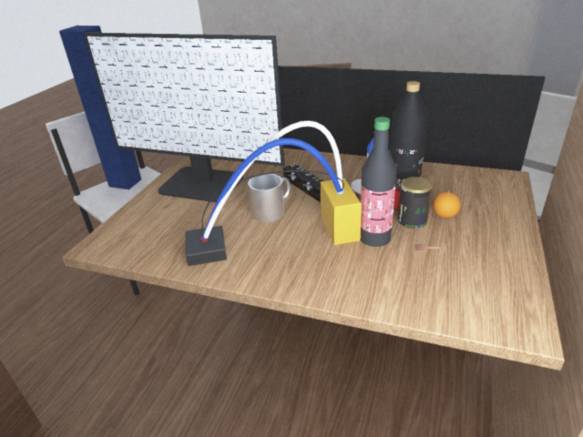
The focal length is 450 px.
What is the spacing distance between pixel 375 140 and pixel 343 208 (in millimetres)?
170

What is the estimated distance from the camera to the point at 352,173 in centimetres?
137.0

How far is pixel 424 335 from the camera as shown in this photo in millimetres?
849

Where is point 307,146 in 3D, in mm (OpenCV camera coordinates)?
(34, -154, 954)

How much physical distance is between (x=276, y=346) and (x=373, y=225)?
3.794 ft

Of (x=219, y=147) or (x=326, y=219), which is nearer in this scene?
(x=326, y=219)

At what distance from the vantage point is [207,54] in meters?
1.117

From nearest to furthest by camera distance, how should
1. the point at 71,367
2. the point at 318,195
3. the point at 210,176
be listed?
the point at 318,195 < the point at 210,176 < the point at 71,367

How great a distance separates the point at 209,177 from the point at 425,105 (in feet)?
2.451

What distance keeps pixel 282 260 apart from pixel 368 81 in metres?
0.780

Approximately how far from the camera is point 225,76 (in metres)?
1.134

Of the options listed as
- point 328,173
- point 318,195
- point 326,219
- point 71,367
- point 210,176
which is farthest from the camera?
point 71,367

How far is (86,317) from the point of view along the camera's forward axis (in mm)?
2226

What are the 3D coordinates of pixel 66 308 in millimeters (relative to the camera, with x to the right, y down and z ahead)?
(-1142, 457, 2287)

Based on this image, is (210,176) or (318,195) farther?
(210,176)

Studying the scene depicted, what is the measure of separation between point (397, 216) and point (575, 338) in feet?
1.507

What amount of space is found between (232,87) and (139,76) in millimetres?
275

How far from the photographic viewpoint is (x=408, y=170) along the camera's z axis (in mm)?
1162

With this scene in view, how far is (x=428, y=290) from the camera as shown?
0.931m

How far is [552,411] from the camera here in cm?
101.6

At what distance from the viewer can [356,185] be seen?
128.7 centimetres

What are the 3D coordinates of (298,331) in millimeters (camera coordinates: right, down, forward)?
(32, 523, 2075)

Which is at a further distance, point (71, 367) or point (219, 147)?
point (71, 367)
